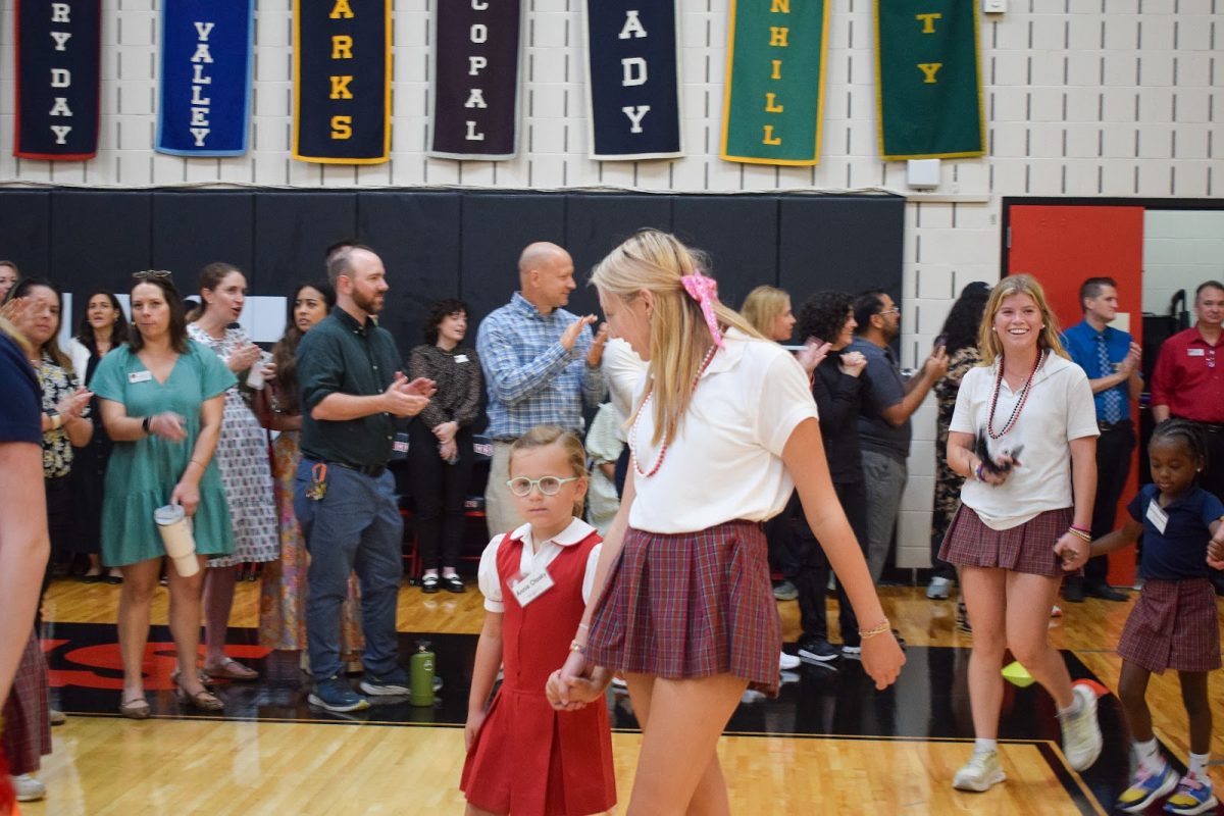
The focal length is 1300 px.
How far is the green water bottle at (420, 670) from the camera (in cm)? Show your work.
Edge pixels: (422, 641), (422, 706)
Real size: about 24.8 cm
Apparent size = 706 - 641 = 65 px
Depth = focal length * real size / apparent size = 1300 * 24.8 / 65 = 496.0 cm
